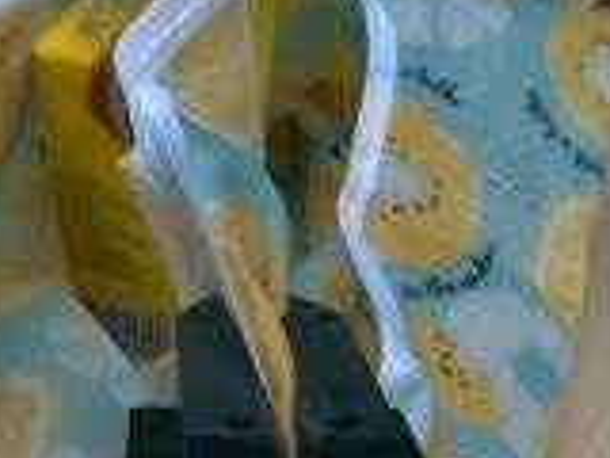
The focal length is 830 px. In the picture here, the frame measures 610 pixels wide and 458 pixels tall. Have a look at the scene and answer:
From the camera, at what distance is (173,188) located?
10.4cm

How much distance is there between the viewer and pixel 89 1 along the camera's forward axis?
200 mm

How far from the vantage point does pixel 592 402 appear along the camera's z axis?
271 millimetres

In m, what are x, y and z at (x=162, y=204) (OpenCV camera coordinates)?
(-0.019, -0.003, 0.109)

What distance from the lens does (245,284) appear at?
3.84 inches

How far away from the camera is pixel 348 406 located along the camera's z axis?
85 mm

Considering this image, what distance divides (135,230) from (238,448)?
14.5 cm

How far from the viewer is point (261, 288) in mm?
102

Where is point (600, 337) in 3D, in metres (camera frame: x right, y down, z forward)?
(0.096, 0.037, 0.290)

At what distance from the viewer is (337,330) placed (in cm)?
10.4

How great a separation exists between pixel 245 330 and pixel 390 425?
22mm

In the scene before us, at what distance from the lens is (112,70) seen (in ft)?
0.593

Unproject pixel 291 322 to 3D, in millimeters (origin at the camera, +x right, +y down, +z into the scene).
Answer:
(-2, 12, 107)

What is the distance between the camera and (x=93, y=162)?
206 millimetres

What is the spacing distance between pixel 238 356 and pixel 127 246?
13.4cm
